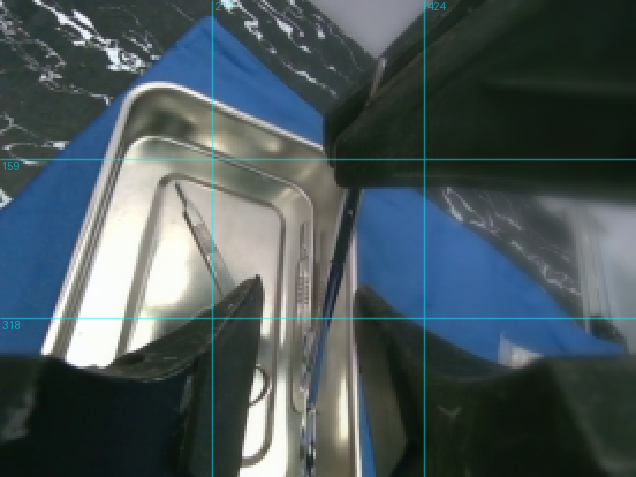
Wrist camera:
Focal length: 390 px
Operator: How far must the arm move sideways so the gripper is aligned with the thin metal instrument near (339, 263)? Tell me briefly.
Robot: It comes to 0.4 inches right.
